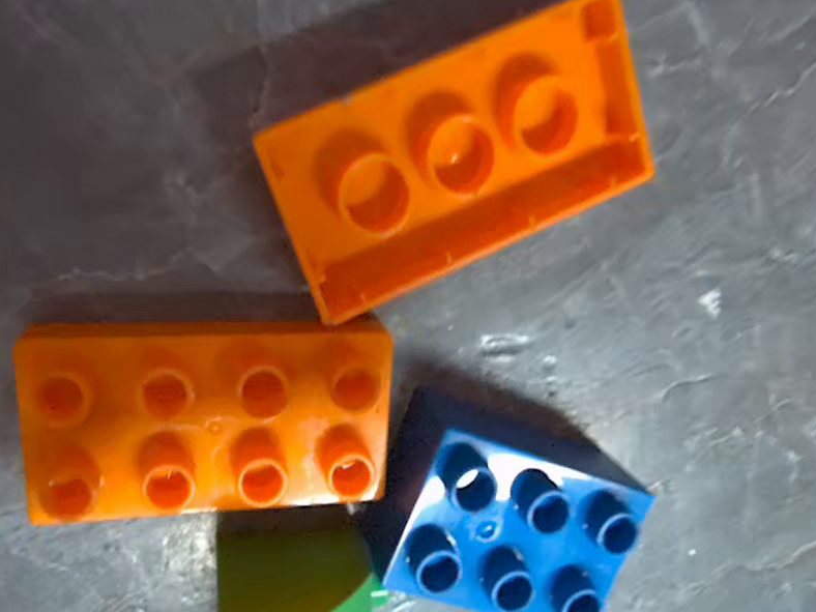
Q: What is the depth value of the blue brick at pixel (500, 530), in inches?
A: 5.2 in
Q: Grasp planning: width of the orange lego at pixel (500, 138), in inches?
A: 1.2 in
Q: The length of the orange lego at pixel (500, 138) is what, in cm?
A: 6.4 cm
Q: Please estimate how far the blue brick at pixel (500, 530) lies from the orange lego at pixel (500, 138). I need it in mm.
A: 67 mm
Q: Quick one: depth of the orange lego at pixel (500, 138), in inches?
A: 4.8 in
